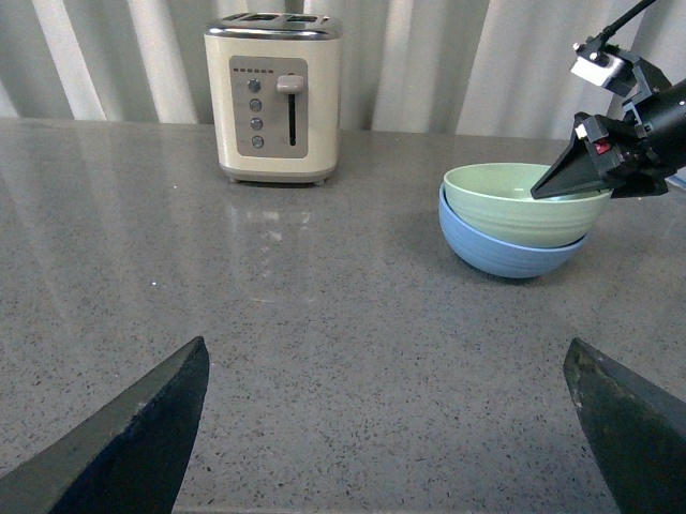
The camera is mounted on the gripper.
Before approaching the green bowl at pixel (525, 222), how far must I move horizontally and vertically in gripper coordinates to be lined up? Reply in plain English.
The alignment correction needed for the green bowl at pixel (525, 222) in the gripper's frame is 13.9 cm right and 7.3 cm down.
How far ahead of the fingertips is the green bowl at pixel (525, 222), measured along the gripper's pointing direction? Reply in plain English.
About 23.5 cm.
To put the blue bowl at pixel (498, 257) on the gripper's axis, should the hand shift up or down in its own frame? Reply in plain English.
For pointing at the blue bowl at pixel (498, 257), the required vertical shift in the tool frame is down.
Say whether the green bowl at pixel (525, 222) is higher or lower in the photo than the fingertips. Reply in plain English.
The green bowl at pixel (525, 222) is higher in the photo.
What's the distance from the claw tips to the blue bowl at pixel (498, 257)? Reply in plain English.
The blue bowl at pixel (498, 257) is 28.7 cm away.
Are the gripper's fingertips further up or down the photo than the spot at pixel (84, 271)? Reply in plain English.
The gripper's fingertips are further down in the photo.
